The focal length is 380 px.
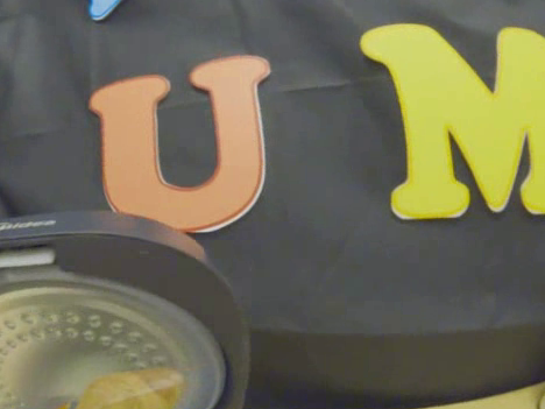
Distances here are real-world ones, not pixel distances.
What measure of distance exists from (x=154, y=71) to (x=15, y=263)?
1.990 feet

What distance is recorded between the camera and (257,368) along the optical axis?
596mm

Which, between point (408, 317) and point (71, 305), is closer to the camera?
point (71, 305)

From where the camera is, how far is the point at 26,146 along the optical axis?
2.150 ft

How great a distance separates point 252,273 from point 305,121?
0.270 metres

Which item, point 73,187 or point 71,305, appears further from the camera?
point 73,187

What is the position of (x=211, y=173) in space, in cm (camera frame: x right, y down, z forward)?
(-9.4, -5.6, 60.2)

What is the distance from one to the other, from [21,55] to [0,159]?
0.280 m

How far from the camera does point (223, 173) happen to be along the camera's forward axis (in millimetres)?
598

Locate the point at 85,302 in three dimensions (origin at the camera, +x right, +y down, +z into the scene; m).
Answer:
(-0.070, 0.042, 0.128)

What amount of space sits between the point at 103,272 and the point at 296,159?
475 millimetres

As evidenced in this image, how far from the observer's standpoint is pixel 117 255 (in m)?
0.119

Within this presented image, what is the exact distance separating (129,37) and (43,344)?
68.6 cm

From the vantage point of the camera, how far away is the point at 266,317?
0.582 metres

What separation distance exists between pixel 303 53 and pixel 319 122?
130 mm

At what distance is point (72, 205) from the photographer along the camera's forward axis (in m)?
0.645

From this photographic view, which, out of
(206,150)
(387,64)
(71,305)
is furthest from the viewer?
(206,150)

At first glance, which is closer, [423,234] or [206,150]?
[423,234]

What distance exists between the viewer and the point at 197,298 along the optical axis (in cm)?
13.6

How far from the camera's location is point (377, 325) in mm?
545

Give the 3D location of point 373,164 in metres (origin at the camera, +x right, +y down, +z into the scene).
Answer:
(0.151, -0.067, 0.549)

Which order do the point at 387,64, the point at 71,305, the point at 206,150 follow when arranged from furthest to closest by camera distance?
the point at 206,150 > the point at 387,64 > the point at 71,305

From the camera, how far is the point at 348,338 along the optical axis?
0.557 m
